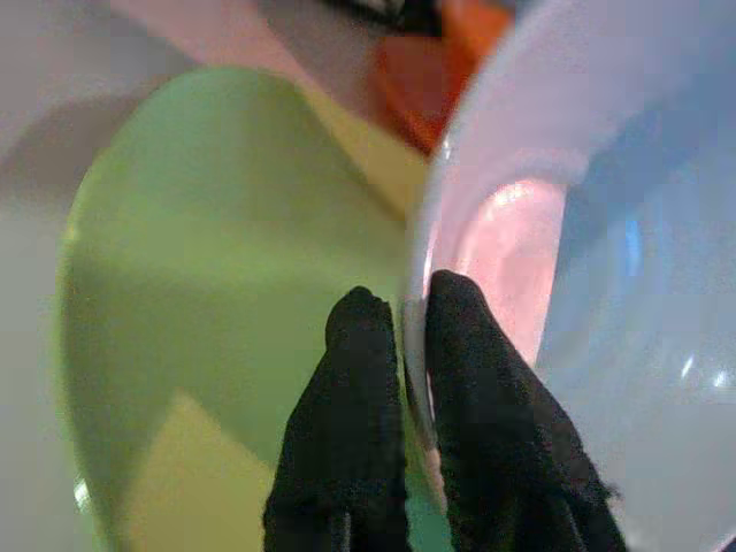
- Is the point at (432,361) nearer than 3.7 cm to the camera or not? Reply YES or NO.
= NO
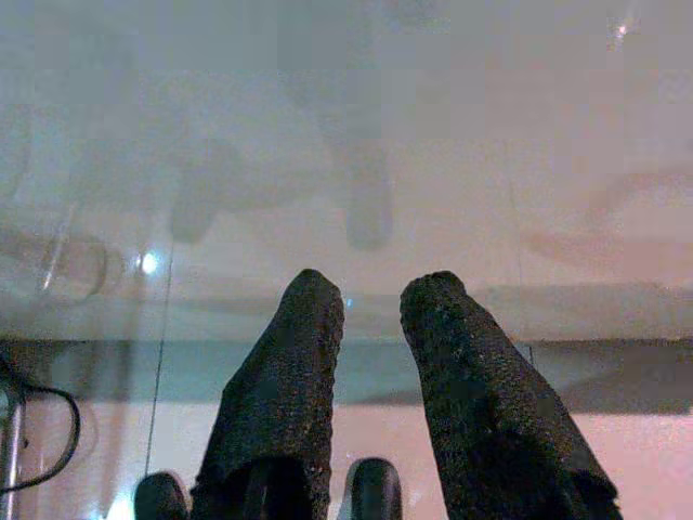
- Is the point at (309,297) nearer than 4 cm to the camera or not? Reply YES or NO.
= NO
